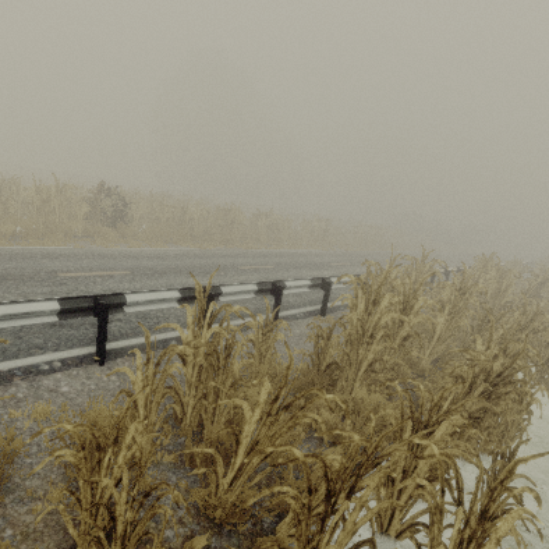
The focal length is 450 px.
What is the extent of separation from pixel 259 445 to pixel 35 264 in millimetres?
8713

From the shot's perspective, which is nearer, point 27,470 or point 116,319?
point 27,470

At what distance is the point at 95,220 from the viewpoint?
59.8 feet

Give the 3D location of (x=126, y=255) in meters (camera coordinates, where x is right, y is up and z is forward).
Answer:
(-4.36, 0.50, 13.19)

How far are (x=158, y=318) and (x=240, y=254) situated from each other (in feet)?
32.1

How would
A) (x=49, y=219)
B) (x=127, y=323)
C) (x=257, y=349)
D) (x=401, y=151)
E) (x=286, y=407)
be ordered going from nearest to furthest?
(x=286, y=407)
(x=257, y=349)
(x=127, y=323)
(x=49, y=219)
(x=401, y=151)

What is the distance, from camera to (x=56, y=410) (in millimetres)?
4802

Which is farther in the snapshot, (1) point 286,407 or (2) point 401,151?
(2) point 401,151

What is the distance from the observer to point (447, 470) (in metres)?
4.35

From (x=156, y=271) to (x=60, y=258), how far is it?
2364 mm

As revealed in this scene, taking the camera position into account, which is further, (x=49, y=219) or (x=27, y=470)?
(x=49, y=219)

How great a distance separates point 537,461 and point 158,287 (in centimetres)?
784

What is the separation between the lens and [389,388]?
7030 millimetres

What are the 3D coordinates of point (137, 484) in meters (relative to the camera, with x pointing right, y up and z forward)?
(-0.81, -1.24, 2.51)

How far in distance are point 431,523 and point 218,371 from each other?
229 centimetres

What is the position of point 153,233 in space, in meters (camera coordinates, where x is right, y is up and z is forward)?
(-5.04, 1.64, 18.87)

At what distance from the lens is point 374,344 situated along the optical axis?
5.94 m

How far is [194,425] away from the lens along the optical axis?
191 inches

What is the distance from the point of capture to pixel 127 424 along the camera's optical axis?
4004 mm

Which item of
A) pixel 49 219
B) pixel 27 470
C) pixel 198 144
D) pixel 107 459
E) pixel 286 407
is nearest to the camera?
pixel 107 459
